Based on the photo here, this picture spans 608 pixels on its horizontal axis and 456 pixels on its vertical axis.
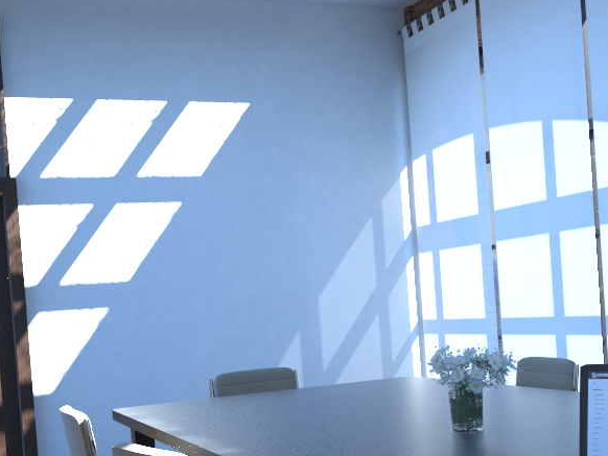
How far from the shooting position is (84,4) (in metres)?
7.83

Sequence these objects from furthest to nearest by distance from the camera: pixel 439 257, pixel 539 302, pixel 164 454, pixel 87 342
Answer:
pixel 439 257, pixel 87 342, pixel 539 302, pixel 164 454

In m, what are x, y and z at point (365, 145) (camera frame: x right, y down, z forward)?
(0.57, -0.76, 8.67)

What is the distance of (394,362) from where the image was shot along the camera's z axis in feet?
28.1

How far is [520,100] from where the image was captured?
7.13m

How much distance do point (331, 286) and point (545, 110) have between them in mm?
2578

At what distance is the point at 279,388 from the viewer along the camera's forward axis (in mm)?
5484

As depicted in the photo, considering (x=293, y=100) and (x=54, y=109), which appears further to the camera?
(x=293, y=100)

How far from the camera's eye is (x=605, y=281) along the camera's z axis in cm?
626

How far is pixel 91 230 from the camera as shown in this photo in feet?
25.1

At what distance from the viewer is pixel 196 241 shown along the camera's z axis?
7963mm

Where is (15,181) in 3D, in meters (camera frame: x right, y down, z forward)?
(-2.25, -0.36, 7.38)

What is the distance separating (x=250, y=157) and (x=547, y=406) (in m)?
4.98

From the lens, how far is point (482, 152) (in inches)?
301

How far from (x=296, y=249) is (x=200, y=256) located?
886 millimetres

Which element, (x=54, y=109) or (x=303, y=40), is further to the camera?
(x=303, y=40)

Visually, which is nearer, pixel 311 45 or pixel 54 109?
pixel 54 109

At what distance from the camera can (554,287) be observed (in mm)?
6777

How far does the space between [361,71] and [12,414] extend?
432 cm

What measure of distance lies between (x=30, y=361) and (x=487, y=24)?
178 inches

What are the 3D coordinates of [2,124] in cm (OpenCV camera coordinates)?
(-234, -79, 741)

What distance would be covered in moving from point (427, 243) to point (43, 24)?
374cm

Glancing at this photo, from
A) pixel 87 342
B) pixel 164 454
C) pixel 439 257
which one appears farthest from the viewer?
pixel 439 257
